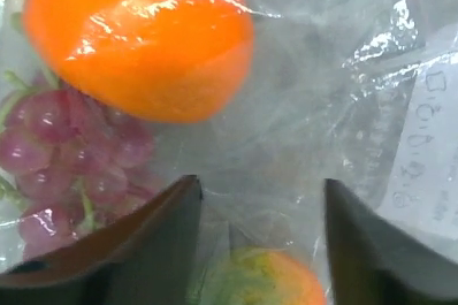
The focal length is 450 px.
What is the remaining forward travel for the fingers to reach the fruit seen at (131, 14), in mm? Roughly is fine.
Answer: 41 mm
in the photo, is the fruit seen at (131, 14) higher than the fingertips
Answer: yes
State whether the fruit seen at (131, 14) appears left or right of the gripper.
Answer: left
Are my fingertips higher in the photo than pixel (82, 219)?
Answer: yes
